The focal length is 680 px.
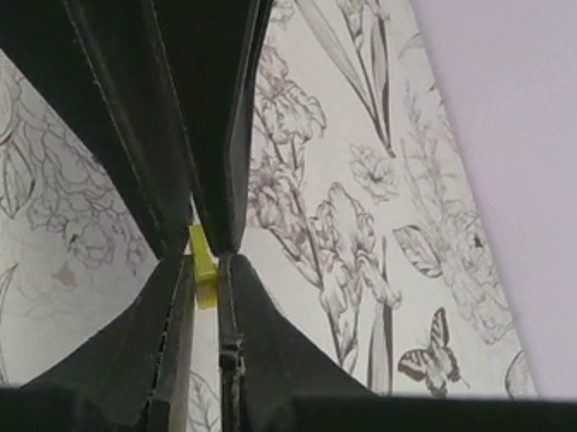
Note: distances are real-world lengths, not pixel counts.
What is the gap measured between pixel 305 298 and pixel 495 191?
0.319 m

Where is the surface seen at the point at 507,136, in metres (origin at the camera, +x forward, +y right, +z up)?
(0.712, 0.220, 0.081)

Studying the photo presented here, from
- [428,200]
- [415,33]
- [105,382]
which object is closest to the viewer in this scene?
[105,382]

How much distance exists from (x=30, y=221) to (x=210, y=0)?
261mm

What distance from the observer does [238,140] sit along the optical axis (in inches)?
5.66

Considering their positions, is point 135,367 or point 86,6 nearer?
point 135,367

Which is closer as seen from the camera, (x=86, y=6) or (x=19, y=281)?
(x=86, y=6)

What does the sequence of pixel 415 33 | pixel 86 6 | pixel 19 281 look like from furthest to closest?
1. pixel 415 33
2. pixel 19 281
3. pixel 86 6

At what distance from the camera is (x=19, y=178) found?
1.139 feet

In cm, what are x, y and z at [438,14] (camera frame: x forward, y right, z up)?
(77.4, 16.7, 22.7)

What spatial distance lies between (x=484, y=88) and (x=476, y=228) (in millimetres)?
150

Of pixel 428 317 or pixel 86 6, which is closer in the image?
pixel 86 6

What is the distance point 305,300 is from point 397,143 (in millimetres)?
230

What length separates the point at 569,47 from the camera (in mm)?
678

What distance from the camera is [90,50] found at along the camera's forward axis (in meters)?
0.127

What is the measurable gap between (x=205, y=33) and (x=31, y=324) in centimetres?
24.9

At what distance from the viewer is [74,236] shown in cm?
36.0

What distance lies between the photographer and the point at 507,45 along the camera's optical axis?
2.359ft

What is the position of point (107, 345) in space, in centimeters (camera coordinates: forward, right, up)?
(9.1, -2.5, -1.8)

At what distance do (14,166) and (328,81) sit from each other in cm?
32.5

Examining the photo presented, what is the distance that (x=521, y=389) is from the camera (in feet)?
2.138

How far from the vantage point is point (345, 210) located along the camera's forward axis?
0.552 meters

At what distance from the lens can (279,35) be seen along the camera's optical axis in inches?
22.64
